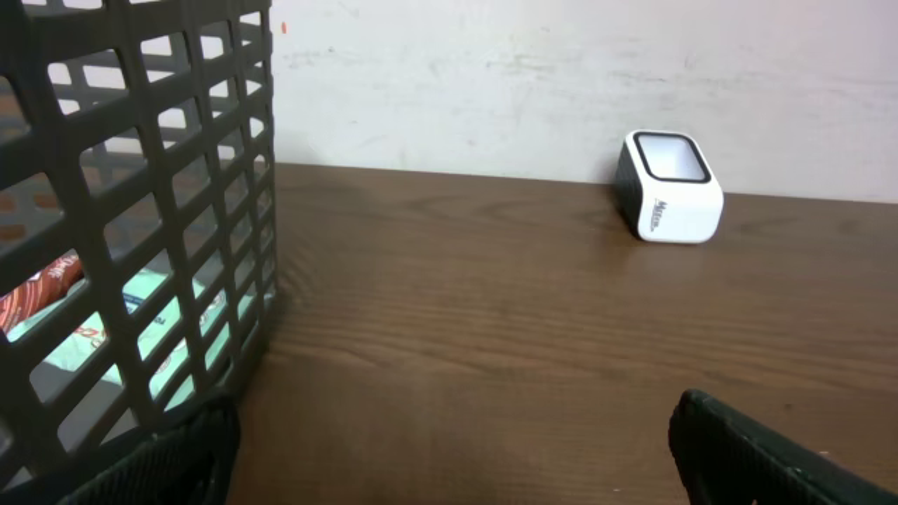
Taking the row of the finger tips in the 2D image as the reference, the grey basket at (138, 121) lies above it.
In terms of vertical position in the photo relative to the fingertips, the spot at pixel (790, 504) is further down.
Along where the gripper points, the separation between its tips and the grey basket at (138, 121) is 7.0 cm.
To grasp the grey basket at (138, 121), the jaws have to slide left.
